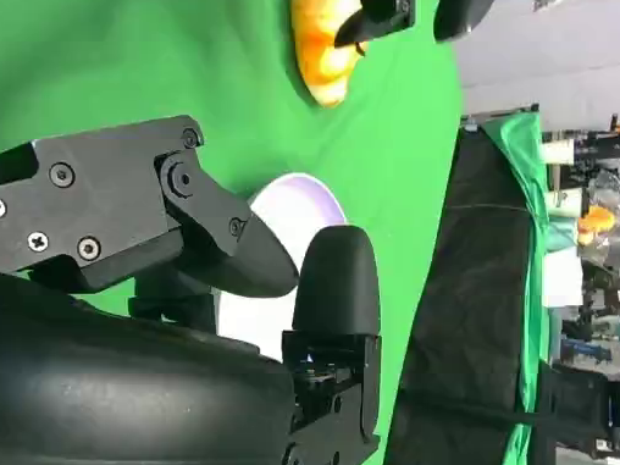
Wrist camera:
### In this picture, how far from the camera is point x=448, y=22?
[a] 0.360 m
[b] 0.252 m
b

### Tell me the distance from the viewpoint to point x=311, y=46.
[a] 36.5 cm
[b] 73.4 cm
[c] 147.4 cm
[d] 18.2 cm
a

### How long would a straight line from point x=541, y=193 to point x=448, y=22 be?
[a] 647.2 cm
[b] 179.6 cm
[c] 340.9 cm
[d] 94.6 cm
d

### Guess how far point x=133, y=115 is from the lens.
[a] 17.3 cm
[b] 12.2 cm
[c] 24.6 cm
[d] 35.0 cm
c

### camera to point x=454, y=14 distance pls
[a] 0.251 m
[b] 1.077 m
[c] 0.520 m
a

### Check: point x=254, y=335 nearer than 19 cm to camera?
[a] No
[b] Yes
a

